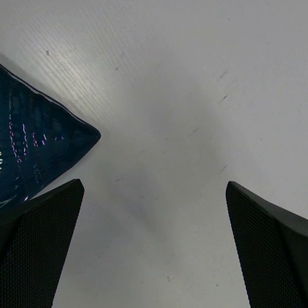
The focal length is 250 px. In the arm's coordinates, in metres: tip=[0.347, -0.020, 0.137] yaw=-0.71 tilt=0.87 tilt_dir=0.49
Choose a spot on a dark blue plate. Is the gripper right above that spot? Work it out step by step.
Dark blue plate: pixel (9, 147)
Where the gripper would land: (111, 161)
Offset right in the image ≈ -0.092 m
Offset up in the image ≈ 0.018 m
Image right, in the arm's axes = (cos(yaw), sin(yaw)) = (cos(-0.71), sin(-0.71)) = (0.758, -0.652)
Image up, in the arm's axes = (-sin(yaw), cos(yaw)) = (0.652, 0.758)
Move = offset right × image right + offset up × image up = -0.092 × (0.758, -0.652) + 0.018 × (0.652, 0.758) = (-0.058, 0.074) m
Target = tip + move = (0.347, -0.020) + (-0.058, 0.074) = (0.289, 0.054) m
Length of the move = √((-0.058)² + 0.074²) = 0.094 m
Lined up (within 0.02 m)? 0.094 ≥ 0.02, so no
